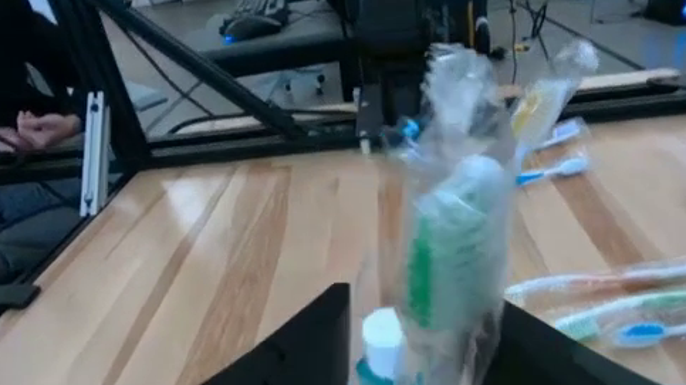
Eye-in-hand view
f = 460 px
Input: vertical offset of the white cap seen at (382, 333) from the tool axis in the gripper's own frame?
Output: 4.9 cm down
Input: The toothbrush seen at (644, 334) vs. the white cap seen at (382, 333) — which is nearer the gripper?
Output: white cap
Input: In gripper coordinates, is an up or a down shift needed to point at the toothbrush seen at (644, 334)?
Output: down
